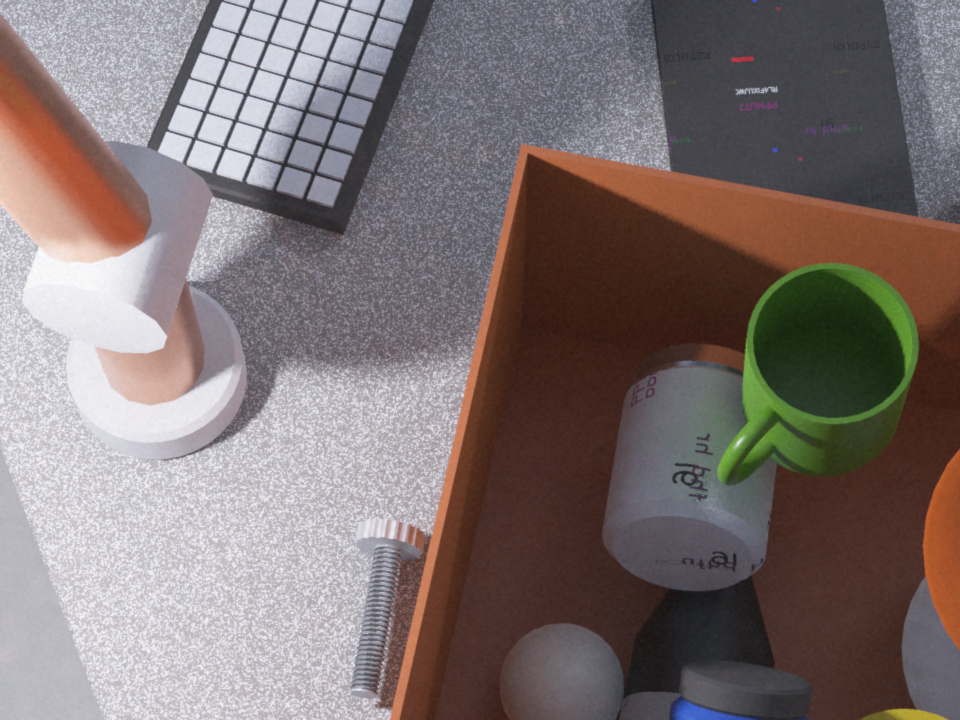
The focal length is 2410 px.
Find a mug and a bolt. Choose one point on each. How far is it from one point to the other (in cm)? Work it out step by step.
Mug: pixel (823, 369), depth ≈ 125.1 cm
Bolt: pixel (380, 594), depth ≈ 132.6 cm
Difference across the image ≈ 26.4 cm
Depth difference = 132.6 - 125.1 = 7.5 cm
Straight-line distance = √(difference across the image² + depth difference²) = √(26.4² + 7.5²) = 27.4 cm
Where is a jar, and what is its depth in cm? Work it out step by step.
Location: (678, 475)
Edge pixels: (677, 588), (712, 345)
Apparent size = √((712 - 677)² + (588 - 345)²) = 246 px
True size ≈ 12.9 cm
Depth = focal length × true size / apparent size = 2410 × 12.9 / 246 = 126.4 cm
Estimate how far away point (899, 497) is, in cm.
137.1
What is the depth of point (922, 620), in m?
1.309
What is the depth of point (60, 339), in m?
1.413
